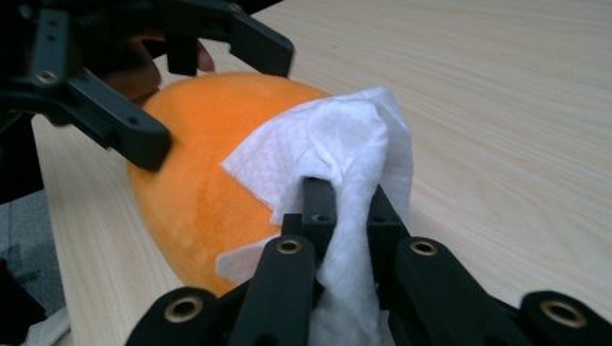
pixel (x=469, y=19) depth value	377 mm
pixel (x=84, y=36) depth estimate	147 mm
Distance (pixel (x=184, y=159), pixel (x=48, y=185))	273 mm
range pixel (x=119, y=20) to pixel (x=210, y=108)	91 mm
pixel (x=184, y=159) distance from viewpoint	112 mm
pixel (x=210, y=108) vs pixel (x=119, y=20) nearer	pixel (x=210, y=108)
